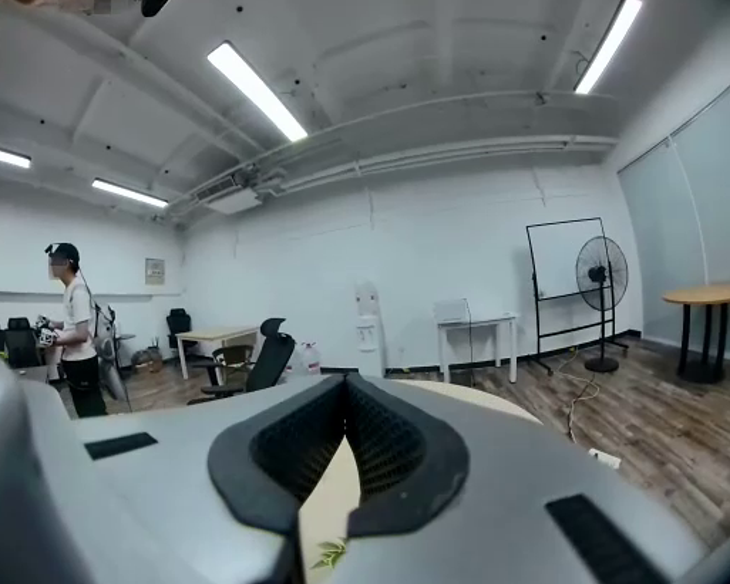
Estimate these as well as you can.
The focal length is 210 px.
Which is at a greater distance from the camera, the spot at pixel (226, 166) or the spot at pixel (298, 74)? spot at pixel (226, 166)
In this picture, how far from the camera is the spot at pixel (282, 262), in meters? 3.15
If I drew a straight line from the spot at pixel (298, 74) to the spot at pixel (282, 262), how long would it be, in meters? 2.53
